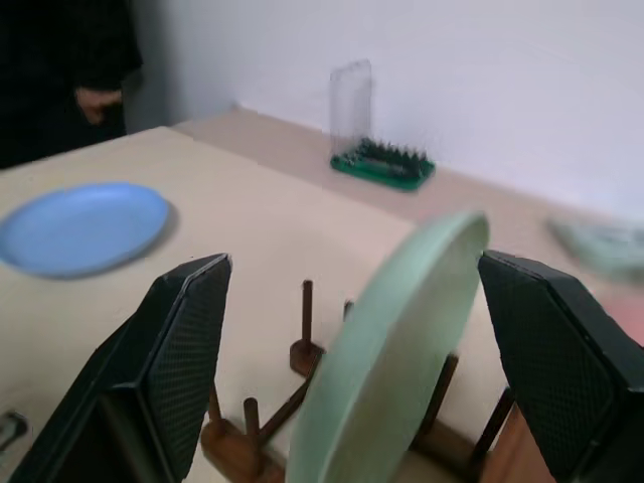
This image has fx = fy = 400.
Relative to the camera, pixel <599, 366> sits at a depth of 6.1 cm.
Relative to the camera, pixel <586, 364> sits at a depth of 6.3 cm.
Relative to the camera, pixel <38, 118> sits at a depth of 84.7 cm.
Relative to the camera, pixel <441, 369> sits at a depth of 23.5 cm.
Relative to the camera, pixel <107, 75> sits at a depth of 86.7 cm.
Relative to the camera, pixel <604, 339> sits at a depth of 6.3 cm.
